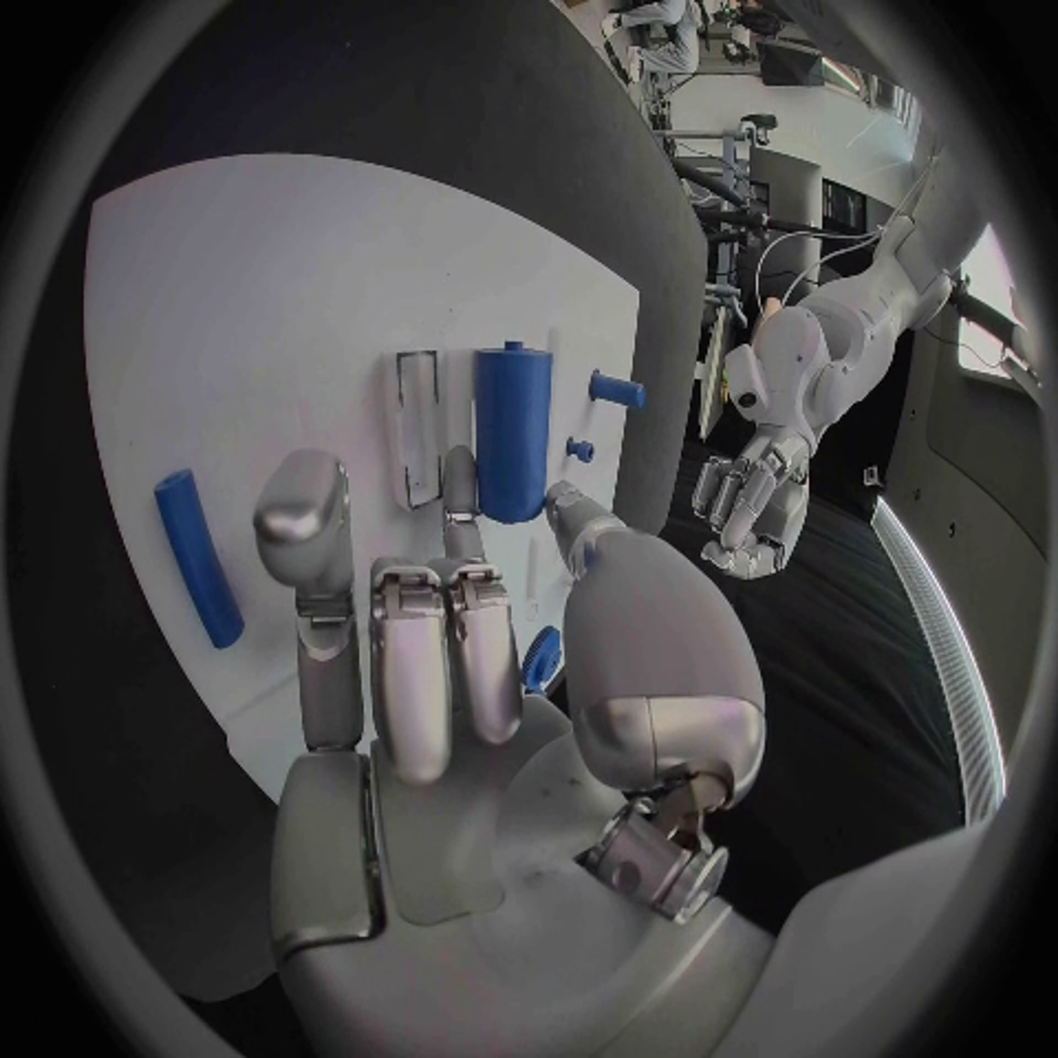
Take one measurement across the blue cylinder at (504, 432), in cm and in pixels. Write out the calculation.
Real span ~ 3.0 cm
Endpoints: (476, 431), (547, 434)
Span in pixels = sqrt((547 - 476)**2 + (434 - 431)**2) = 71 px
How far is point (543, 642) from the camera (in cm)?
28.7
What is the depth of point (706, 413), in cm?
124.1
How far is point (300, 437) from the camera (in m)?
0.091
